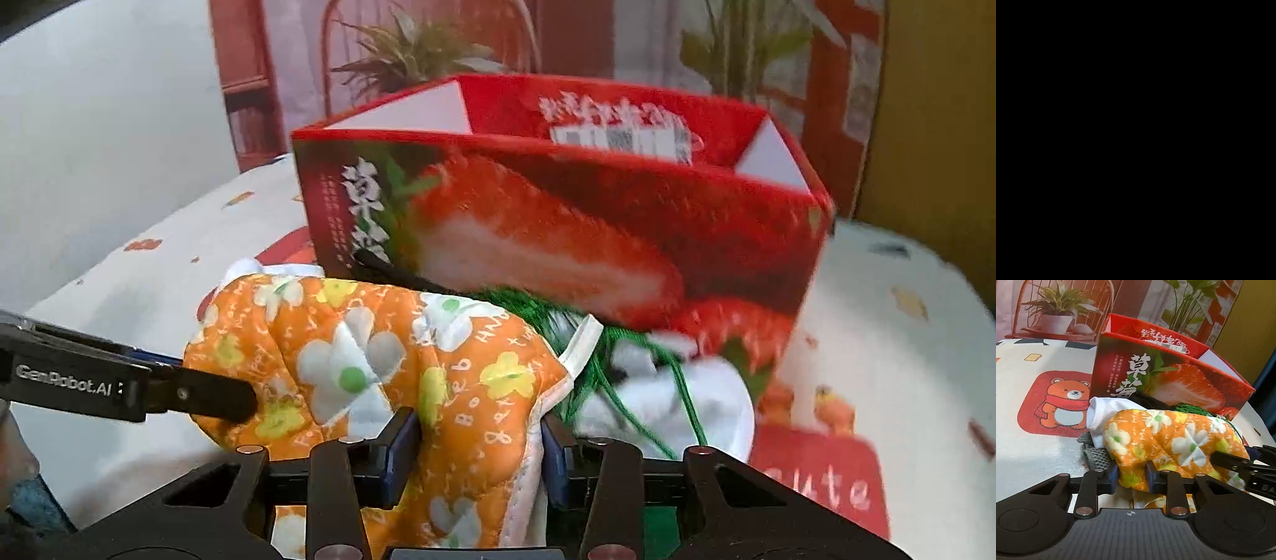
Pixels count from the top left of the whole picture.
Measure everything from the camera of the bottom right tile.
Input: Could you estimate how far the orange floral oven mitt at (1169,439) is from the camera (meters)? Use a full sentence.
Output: Looking through the camera, the orange floral oven mitt at (1169,439) is about 0.155 meters away.
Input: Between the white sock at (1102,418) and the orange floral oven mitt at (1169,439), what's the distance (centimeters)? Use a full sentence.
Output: Taking depth into account, the white sock at (1102,418) and the orange floral oven mitt at (1169,439) are 7.0 centimeters apart.
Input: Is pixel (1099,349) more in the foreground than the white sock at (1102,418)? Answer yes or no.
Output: No.
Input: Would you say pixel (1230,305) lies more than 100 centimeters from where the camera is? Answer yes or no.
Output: No.
